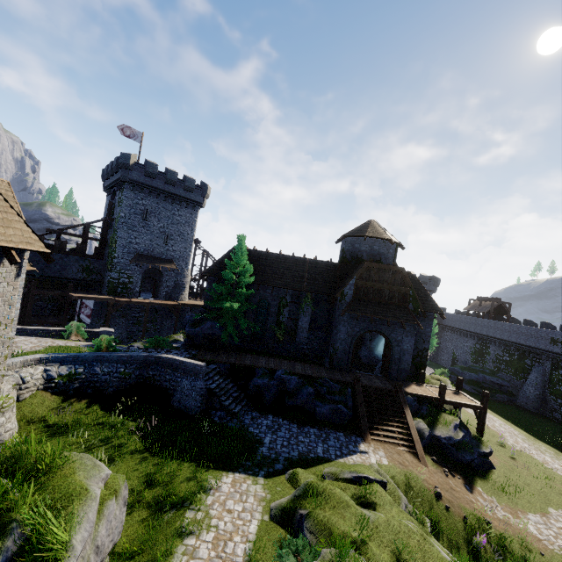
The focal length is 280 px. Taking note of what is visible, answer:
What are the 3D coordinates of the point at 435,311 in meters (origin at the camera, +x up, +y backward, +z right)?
(-2.70, -25.00, 13.71)

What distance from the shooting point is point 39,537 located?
5.49 m

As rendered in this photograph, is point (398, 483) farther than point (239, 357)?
No

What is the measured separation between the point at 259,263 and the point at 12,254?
18.2 m

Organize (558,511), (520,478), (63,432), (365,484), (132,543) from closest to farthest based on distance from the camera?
(132,543), (365,484), (63,432), (558,511), (520,478)

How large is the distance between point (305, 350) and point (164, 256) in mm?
23870

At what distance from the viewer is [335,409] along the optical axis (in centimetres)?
1773

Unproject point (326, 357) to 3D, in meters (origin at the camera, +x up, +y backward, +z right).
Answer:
(-6.89, -25.19, 4.05)

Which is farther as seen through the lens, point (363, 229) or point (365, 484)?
point (363, 229)

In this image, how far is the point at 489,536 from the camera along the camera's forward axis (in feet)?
41.8

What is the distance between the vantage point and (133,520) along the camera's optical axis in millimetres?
8992

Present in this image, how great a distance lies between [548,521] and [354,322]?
14.7 metres

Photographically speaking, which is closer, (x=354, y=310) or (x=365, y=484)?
(x=365, y=484)

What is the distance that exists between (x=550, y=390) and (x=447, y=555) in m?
36.8

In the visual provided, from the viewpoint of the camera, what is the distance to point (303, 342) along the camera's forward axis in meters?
25.6

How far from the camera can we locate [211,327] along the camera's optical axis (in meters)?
22.2

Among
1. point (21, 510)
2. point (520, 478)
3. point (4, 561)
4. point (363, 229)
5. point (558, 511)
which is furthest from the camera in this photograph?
point (363, 229)

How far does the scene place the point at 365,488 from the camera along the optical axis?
1134 cm

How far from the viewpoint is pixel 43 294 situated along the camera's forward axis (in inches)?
1241

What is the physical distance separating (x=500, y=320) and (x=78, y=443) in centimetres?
5943

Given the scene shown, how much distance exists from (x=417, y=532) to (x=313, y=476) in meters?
4.26

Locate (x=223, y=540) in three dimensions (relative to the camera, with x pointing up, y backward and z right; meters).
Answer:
(-7.77, -8.41, -1.72)

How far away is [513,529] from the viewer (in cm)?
1372
